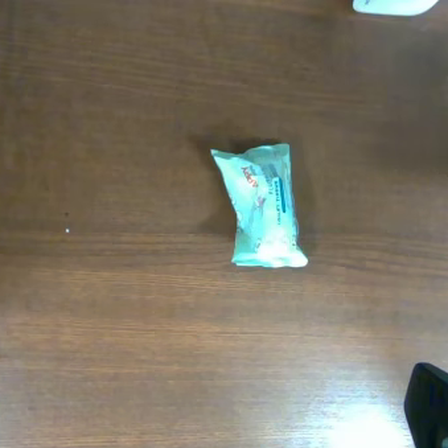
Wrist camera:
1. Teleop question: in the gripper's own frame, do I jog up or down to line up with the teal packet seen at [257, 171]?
In the gripper's own frame, the vertical direction toward the teal packet seen at [257, 171] is down.
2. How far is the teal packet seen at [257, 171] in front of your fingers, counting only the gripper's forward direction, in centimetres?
The forward offset of the teal packet seen at [257, 171] from the gripper's fingertips along the gripper's pointing direction is 31.6cm.
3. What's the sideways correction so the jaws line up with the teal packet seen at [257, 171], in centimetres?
Centering the tool tip on the teal packet seen at [257, 171] calls for a sideways translation of 5.3cm right.
